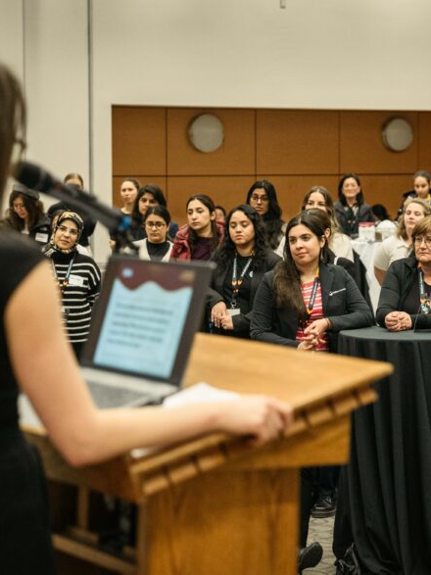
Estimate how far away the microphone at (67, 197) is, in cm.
209.6
